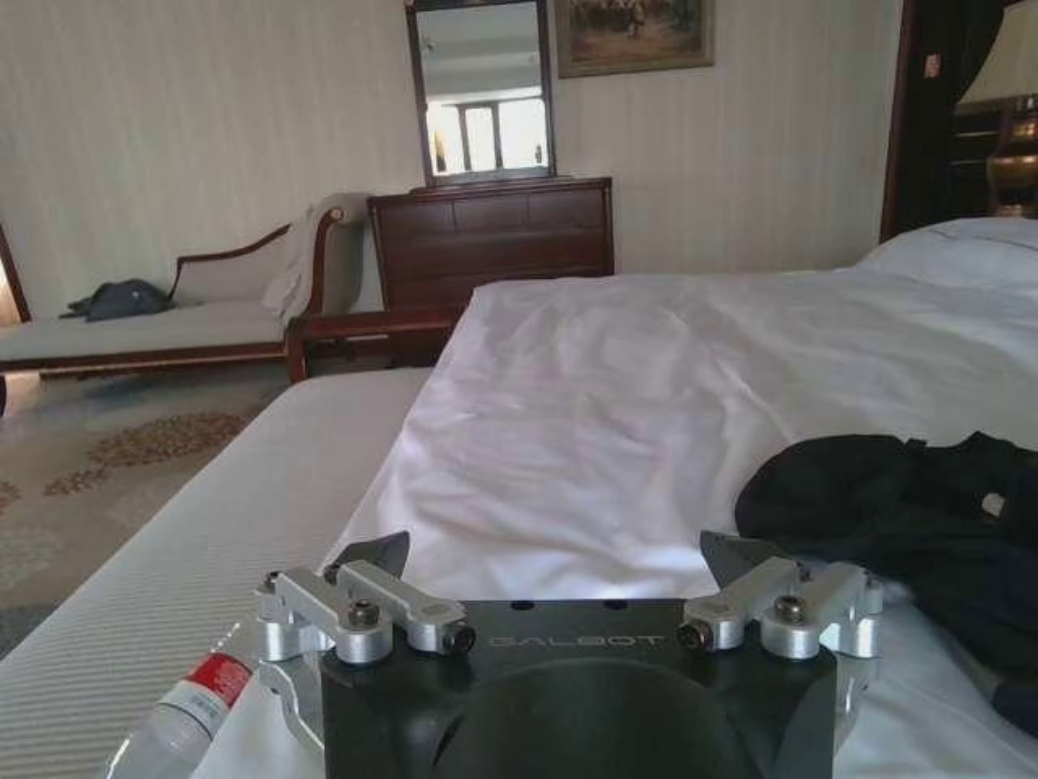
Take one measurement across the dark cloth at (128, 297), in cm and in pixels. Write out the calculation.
Real size ≈ 48.2 cm
Opposite edges: (69, 305), (165, 293)
Apparent size = √((165 − 69)² + (305 − 293)²) = 97 px
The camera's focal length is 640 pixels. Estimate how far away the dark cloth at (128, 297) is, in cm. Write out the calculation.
Distance from the camera = focal length × real size / apparent size = 640 × 48.2 / 97 = 318.0 cm
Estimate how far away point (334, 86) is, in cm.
321.3
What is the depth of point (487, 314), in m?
1.355
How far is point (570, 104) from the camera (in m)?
3.256
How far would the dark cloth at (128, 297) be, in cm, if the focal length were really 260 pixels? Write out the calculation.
Distance from the camera = focal length × real size / apparent size = 260 × 48.2 / 97 = 129.2 cm
